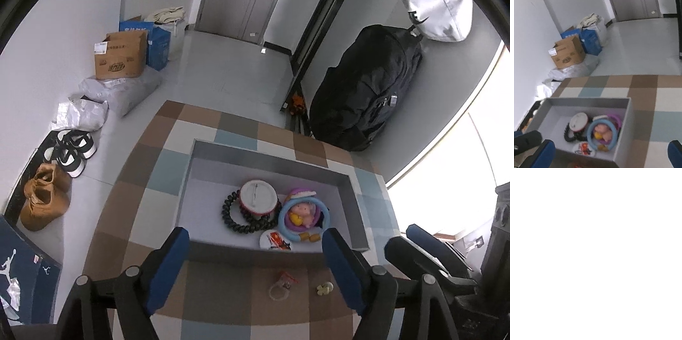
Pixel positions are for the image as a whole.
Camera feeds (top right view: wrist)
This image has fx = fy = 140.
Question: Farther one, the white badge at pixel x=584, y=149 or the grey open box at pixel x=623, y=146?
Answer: the white badge

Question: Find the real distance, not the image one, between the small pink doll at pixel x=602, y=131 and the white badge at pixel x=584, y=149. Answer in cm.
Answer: 4.6cm

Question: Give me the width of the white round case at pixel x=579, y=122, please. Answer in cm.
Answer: 4.1cm

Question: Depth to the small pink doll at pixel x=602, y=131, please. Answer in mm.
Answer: 213mm

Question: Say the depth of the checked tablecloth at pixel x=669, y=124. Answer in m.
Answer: 0.211m

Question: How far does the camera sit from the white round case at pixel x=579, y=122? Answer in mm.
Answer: 242mm

